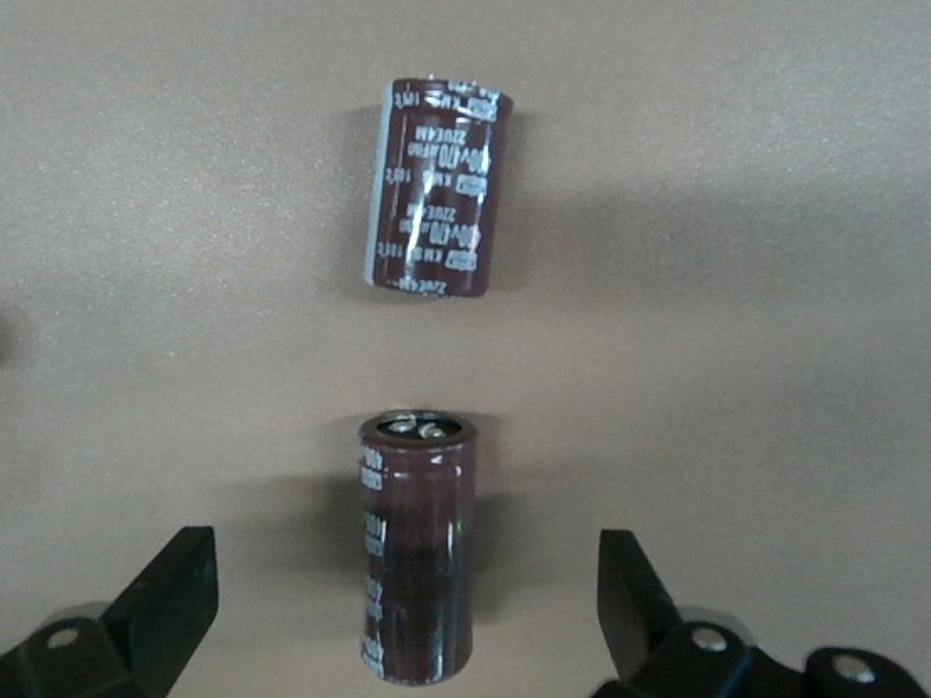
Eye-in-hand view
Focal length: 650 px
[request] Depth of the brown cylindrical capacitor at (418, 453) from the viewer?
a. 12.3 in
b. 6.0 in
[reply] b
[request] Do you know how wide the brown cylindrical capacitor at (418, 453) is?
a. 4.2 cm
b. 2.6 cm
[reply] b
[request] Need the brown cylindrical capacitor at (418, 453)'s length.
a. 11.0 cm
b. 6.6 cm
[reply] b
